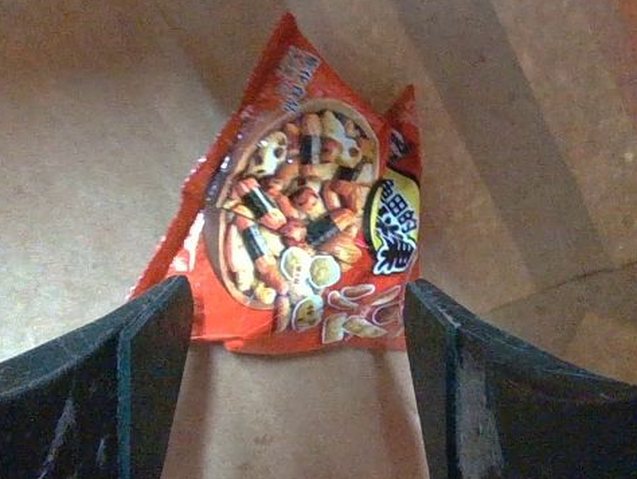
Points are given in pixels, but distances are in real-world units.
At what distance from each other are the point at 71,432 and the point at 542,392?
66 millimetres

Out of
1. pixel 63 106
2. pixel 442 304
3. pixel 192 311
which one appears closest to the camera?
pixel 442 304

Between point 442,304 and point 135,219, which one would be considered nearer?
point 442,304

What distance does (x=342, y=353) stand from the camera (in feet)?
0.76

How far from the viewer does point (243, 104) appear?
0.590ft

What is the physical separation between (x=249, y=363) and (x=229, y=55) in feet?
0.41

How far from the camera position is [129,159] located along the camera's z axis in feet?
0.63

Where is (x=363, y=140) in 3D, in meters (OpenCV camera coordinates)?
(0.016, -0.034, 0.182)

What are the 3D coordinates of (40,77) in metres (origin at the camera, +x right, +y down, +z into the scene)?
(-0.097, -0.056, 0.181)

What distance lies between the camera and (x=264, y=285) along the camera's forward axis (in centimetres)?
17.3

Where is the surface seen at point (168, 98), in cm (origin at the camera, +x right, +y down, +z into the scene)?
(-5.8, -5.4, 20.3)

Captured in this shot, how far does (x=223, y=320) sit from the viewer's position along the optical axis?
172 millimetres

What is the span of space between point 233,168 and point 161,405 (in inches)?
3.25

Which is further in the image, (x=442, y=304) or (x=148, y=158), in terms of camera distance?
(x=148, y=158)

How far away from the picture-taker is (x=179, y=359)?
13.8cm

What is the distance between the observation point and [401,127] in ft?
0.63

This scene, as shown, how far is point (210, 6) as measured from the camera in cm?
21.3

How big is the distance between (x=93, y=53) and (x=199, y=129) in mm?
47

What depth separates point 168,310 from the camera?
127 millimetres

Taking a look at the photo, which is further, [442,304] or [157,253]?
[157,253]

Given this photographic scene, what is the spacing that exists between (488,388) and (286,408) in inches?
5.84

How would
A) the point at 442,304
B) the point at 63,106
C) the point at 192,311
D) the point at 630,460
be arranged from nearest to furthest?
1. the point at 630,460
2. the point at 442,304
3. the point at 192,311
4. the point at 63,106

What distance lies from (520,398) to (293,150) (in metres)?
0.13
